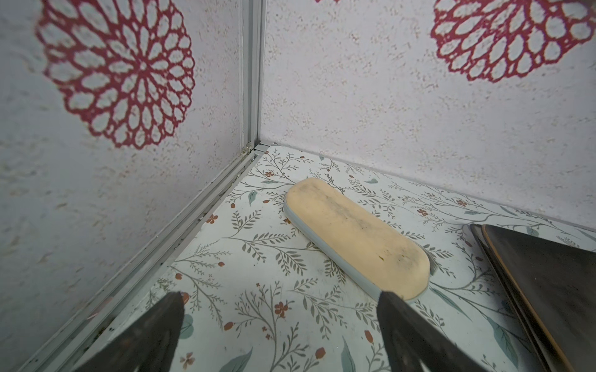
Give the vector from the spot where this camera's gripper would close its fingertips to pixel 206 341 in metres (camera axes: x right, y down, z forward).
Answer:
(-0.063, 0.077, 0.087)

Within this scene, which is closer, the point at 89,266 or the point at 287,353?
the point at 287,353

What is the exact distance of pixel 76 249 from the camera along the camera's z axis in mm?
213

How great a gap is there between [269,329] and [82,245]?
0.209 m

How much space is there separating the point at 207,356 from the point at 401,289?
18.2 centimetres

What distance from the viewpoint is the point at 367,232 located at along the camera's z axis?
23.2 cm

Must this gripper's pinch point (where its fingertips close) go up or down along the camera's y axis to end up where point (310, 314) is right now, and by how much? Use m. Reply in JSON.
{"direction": "down", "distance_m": 0.069}

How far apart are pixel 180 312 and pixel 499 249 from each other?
34.6 centimetres

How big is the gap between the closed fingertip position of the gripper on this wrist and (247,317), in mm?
128

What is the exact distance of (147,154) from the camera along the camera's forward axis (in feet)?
0.870

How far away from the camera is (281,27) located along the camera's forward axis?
386 millimetres

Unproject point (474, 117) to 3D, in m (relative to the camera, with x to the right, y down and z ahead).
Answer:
(0.337, -0.108, 0.361)

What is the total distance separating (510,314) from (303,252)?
226 mm

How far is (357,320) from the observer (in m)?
0.205

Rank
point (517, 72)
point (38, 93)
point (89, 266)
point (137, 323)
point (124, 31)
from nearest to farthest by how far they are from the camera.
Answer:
point (137, 323), point (38, 93), point (124, 31), point (89, 266), point (517, 72)

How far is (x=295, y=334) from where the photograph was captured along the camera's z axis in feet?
0.627

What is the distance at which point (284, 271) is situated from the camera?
236 millimetres

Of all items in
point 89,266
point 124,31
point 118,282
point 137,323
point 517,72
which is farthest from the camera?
point 517,72

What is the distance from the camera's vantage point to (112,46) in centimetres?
19.7

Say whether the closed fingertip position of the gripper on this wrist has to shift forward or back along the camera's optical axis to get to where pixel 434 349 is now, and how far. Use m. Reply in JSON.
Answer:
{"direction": "back", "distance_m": 0.032}

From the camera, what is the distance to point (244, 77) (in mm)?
424

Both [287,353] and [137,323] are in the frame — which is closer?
[137,323]

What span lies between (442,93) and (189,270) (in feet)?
1.521

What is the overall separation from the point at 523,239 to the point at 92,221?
1.686 ft

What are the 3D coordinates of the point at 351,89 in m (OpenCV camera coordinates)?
(0.137, -0.171, 0.400)

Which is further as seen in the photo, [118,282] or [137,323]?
[118,282]

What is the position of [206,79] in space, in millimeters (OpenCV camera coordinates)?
(-117, -157, 332)
